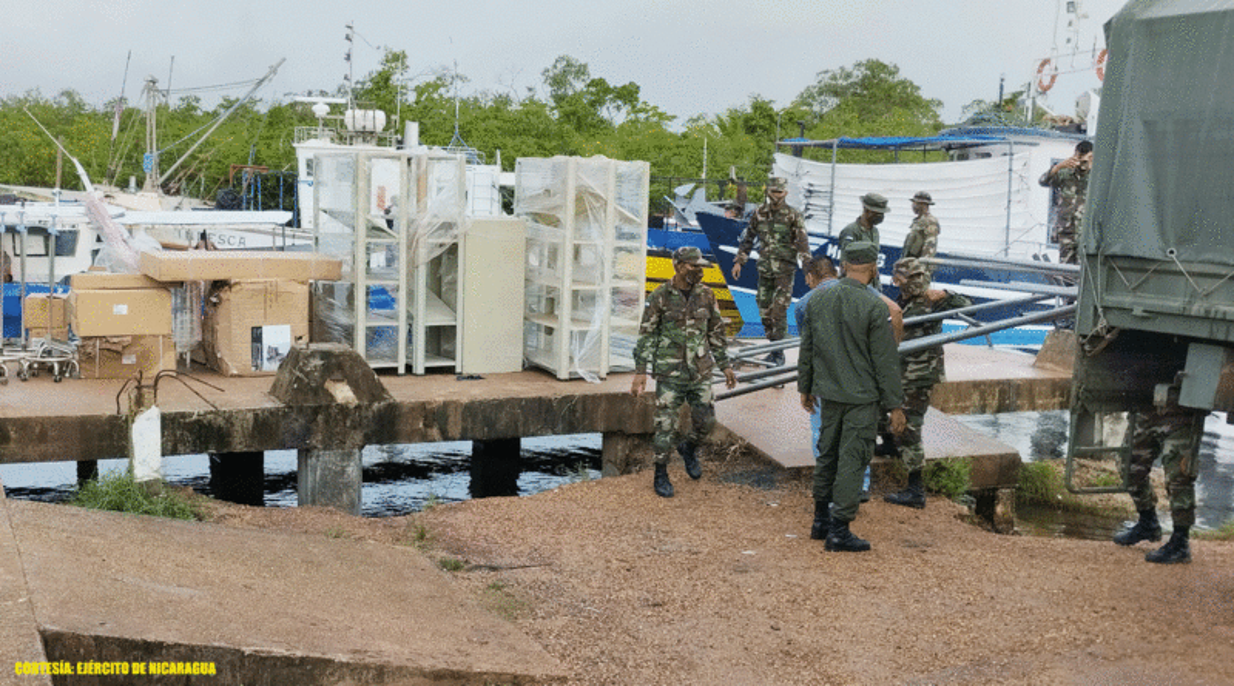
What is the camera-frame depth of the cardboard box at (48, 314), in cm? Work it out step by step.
Edges: (22, 312), (68, 312)
Actual span across the line of sight: about 36.4 cm
Span in pixels = 68 - 22 = 46 px
Focal length: about 1270 px
Depth = focal length * actual span / span in pixels = 1270 * 36.4 / 46 = 1005.0 cm
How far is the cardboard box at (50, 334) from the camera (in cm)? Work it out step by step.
Edges: (27, 335), (68, 334)
Actual span across the line of sight: about 32.9 cm
Span in pixels = sqrt((68 - 27)^2 + (335 - 334)^2) = 41 px
Depth = focal length * actual span / span in pixels = 1270 * 32.9 / 41 = 1019.1 cm
